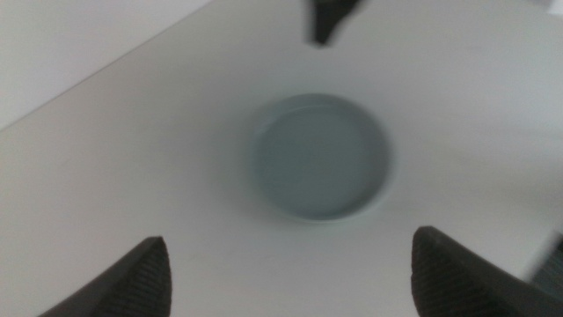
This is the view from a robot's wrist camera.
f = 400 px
What's the distance from my viewpoint to the grey bowl in cm? Round it. Leave out the unit.
53
With the gripper opened to 40cm, will the grey bowl fit between the fingers? Answer yes or no.
Yes
